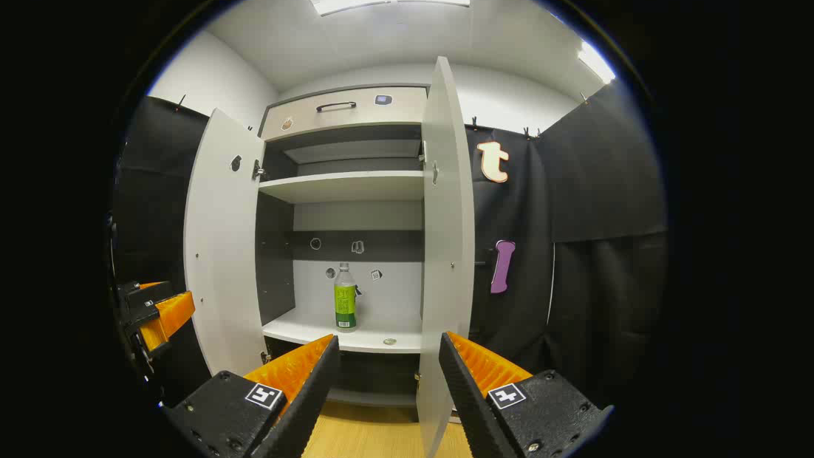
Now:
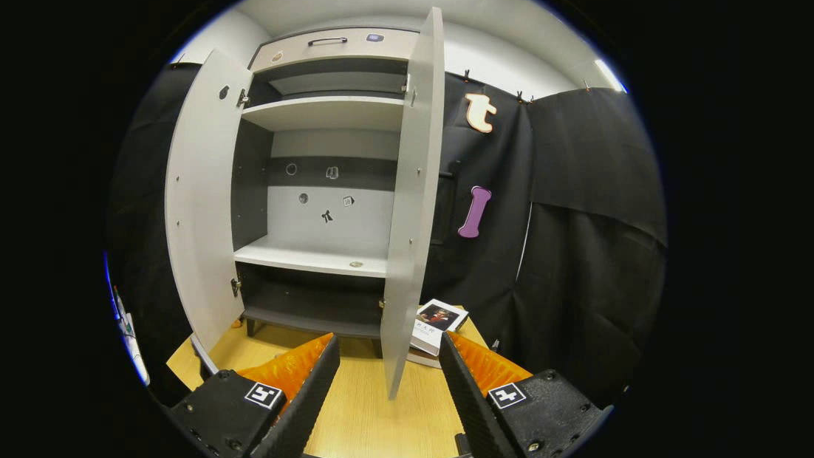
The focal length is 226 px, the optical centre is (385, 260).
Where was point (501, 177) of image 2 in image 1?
[522, 224]
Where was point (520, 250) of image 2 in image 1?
[548, 296]
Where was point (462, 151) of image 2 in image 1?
[482, 207]
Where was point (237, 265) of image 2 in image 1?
[266, 340]
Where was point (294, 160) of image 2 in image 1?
[317, 234]
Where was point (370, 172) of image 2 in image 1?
[396, 244]
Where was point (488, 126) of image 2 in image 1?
[503, 175]
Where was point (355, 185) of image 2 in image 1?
[382, 258]
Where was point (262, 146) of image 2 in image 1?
[283, 219]
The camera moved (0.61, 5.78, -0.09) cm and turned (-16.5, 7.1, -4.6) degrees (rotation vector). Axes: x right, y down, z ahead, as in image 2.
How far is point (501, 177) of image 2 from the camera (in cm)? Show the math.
Same point in image 1: (522, 224)
Lens distortion: too large to triangulate
Estimated depth ~ 99.9 cm
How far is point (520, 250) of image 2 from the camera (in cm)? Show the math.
Same point in image 1: (548, 296)
Lens distortion: too large to triangulate
Estimated depth ~ 113.2 cm
